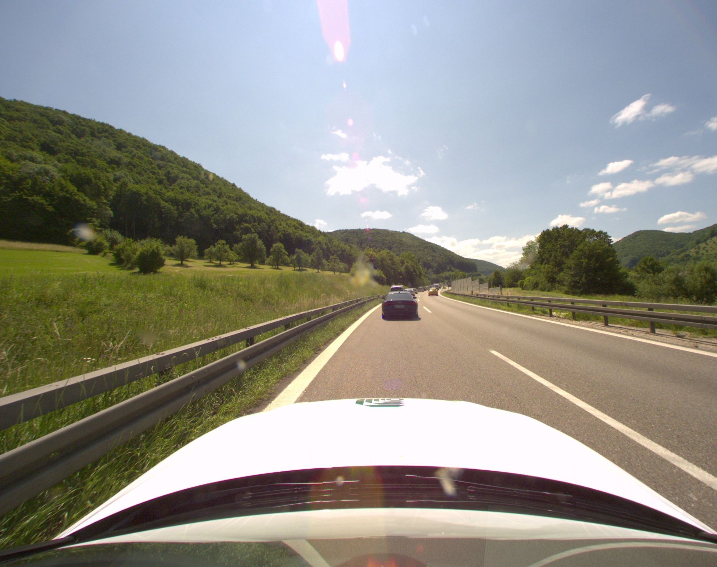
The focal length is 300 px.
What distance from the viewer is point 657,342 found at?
7283 mm

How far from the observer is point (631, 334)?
8.53 meters

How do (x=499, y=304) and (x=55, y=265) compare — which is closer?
(x=499, y=304)

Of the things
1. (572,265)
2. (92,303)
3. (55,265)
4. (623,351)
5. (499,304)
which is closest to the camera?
(623,351)

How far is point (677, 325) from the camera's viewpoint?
29.6 ft

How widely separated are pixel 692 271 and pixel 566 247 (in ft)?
90.0

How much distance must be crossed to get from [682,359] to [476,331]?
5.04 meters

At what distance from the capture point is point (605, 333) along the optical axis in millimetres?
8897

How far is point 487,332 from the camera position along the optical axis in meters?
9.85

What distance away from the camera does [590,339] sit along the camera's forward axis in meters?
8.05

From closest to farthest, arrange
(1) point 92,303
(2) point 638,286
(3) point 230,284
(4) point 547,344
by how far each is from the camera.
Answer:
(4) point 547,344
(1) point 92,303
(3) point 230,284
(2) point 638,286

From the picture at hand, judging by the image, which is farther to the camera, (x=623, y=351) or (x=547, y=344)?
(x=547, y=344)

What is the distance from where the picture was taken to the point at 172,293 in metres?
11.9

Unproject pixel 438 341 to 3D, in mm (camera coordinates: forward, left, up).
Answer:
(8378, -2330, -1641)

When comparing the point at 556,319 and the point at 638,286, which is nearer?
the point at 556,319

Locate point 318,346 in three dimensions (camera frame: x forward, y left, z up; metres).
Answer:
(7.60, 1.00, -1.60)

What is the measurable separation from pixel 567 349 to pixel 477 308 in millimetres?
14884

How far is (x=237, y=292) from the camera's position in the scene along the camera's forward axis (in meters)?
16.7

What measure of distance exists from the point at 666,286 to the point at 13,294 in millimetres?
59018

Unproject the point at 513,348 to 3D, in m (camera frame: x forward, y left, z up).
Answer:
(7.16, -3.90, -1.61)

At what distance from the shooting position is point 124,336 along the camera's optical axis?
23.5ft

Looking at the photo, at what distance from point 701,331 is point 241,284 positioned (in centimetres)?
2025

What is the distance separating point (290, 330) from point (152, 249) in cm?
7501
